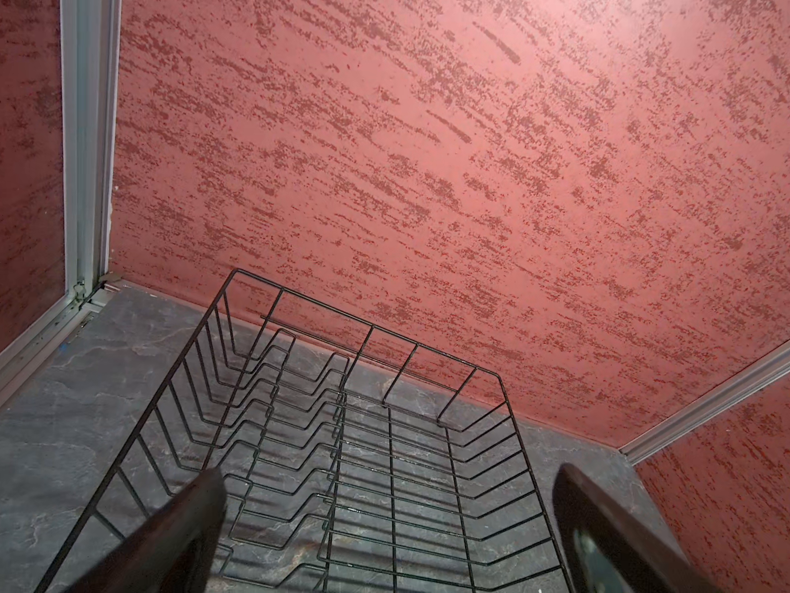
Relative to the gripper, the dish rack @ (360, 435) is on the left.
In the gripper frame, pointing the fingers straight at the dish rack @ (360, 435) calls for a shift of 4 cm to the left and 31 cm down.
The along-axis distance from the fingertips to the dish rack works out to 29 cm.
